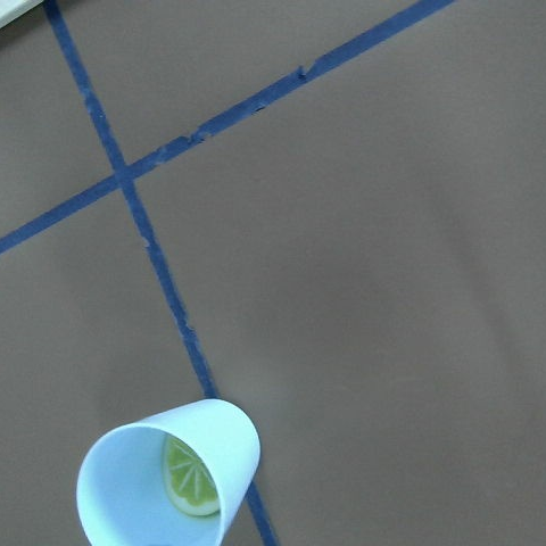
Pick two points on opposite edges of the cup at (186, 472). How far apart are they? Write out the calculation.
True span ≈ 8.8 cm
Edge pixels: (80, 472), (254, 472)
Span in pixels = 254 − 80 = 174 px
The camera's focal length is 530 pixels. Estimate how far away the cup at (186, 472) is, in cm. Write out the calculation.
Depth = focal length × true span ÷ span in pixels = 530 × 8.8 ÷ 174 = 26.8 cm
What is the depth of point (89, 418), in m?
0.347
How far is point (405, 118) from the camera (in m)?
0.290
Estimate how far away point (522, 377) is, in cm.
27.9
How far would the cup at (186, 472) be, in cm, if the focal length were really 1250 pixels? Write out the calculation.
Depth = focal length × true span ÷ span in pixels = 1250 × 8.8 ÷ 174 = 63.2 cm
